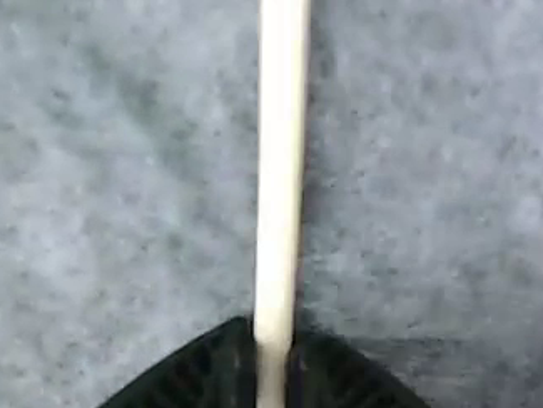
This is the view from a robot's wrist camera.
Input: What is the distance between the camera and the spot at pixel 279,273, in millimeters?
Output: I'd estimate 129 millimeters.
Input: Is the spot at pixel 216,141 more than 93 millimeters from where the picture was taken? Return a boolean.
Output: True
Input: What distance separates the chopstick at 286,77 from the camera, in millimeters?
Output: Roughly 116 millimeters.
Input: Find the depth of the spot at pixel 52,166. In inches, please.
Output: Roughly 5.0 inches from the viewpoint.
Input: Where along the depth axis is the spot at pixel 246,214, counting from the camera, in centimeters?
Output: The depth is 12.9 centimeters.
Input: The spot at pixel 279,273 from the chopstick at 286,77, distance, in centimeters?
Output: approx 3.4 centimeters
